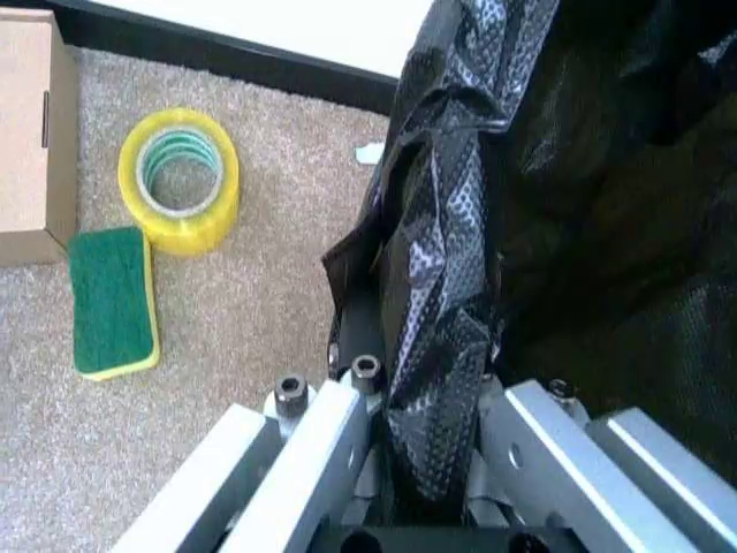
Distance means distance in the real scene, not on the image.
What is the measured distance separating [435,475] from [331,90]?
504mm

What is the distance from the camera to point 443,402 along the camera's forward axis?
6.5 centimetres

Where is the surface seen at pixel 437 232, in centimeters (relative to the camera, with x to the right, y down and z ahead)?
(1.3, -0.6, 6.6)

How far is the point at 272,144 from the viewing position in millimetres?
490

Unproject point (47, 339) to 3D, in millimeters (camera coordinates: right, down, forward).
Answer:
(-315, 45, 366)

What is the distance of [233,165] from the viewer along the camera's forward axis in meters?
0.425

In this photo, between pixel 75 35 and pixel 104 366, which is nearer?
pixel 104 366

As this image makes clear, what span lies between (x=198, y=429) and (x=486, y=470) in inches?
14.83

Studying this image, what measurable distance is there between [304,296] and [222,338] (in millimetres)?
98

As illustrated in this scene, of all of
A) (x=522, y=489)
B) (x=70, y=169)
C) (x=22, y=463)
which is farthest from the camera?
(x=70, y=169)

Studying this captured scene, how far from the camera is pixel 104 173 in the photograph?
1.387 ft

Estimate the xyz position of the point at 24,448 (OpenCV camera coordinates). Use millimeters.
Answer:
(-311, 116, 338)

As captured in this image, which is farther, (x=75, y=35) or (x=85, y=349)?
(x=75, y=35)

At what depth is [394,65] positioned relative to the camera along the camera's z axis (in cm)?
49.0

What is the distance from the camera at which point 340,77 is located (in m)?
0.497

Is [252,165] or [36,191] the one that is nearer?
[36,191]

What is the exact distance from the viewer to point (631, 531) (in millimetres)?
43

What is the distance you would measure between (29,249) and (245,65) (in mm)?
280

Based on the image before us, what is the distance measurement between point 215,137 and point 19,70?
18.7 centimetres

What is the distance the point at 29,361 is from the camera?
357mm

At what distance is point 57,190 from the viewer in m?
0.369

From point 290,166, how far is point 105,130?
0.216 metres

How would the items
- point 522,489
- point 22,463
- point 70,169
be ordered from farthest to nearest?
1. point 70,169
2. point 22,463
3. point 522,489
